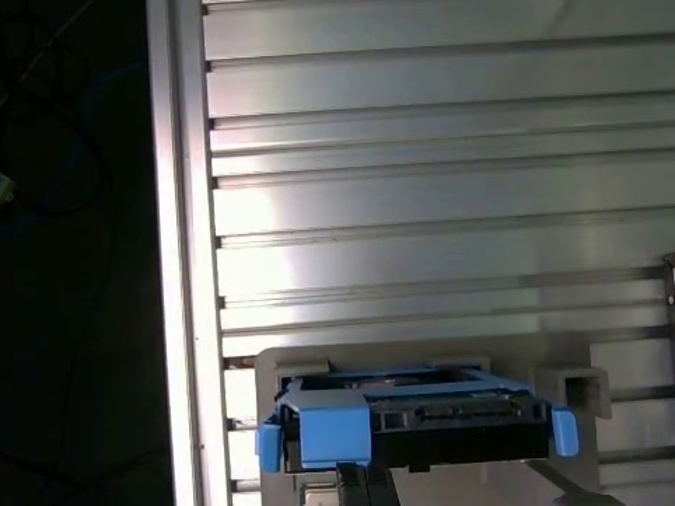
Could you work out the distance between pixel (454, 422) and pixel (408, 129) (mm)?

approx 225 mm

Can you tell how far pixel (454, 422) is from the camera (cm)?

It's about 20.7 cm away.

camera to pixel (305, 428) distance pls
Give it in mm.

That's 200 mm.

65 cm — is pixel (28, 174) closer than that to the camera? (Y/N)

N

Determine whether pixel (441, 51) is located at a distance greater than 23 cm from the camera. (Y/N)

Y

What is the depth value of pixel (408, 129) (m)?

0.377 m or so.

